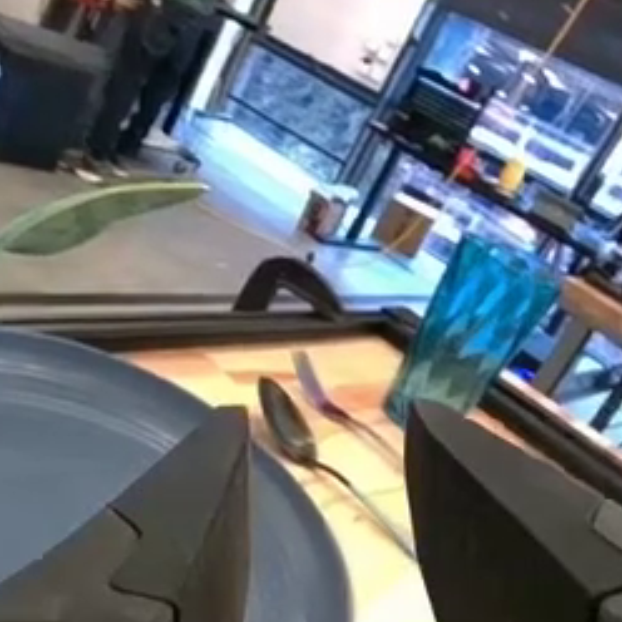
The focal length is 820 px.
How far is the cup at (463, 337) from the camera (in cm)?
64.4
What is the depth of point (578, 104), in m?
4.421
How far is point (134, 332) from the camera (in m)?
0.556
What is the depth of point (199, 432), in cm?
9.5
